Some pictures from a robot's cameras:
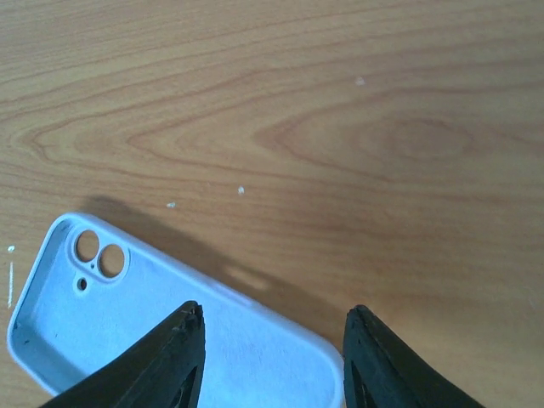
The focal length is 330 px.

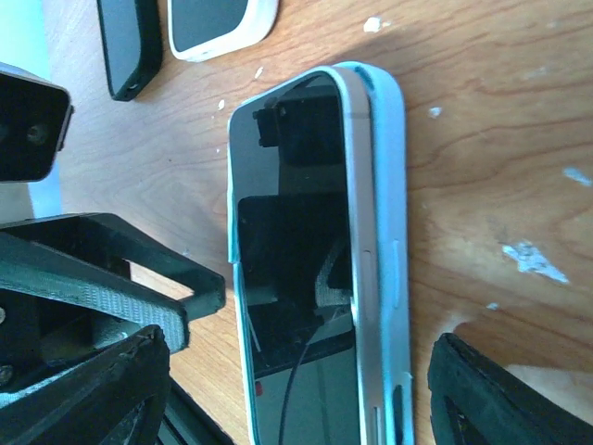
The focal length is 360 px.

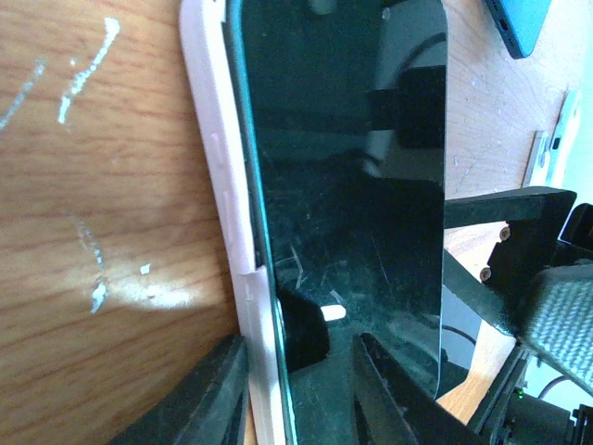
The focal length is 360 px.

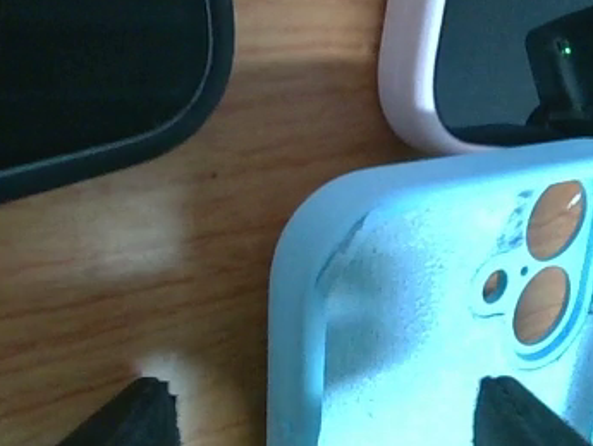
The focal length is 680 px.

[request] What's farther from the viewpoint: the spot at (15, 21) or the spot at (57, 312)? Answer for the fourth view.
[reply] The spot at (57, 312).
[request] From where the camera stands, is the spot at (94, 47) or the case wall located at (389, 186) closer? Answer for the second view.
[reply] The case wall located at (389, 186).
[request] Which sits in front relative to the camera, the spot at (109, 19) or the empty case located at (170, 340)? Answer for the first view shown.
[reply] The empty case located at (170, 340).
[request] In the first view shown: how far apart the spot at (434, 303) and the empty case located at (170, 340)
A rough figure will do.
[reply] Approximately 9 cm.
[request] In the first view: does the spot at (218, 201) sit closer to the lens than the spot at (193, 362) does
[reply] No.
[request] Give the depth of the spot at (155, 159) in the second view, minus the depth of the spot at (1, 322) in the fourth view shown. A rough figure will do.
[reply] 15 cm.
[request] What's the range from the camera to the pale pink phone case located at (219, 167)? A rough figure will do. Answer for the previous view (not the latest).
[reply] Approximately 8 cm.
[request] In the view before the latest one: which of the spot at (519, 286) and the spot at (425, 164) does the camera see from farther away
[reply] The spot at (519, 286).
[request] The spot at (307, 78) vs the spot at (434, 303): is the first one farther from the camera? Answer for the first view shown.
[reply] Yes.
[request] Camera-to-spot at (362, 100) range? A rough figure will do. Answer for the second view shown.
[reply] Approximately 9 cm.
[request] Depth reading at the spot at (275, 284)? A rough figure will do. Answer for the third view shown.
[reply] Approximately 8 cm.
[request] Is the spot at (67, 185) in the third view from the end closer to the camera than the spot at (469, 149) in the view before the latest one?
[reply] No.
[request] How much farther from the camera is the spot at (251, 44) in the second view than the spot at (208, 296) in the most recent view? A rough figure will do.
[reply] 4 cm.
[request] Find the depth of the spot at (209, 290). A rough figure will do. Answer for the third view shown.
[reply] Approximately 9 cm.
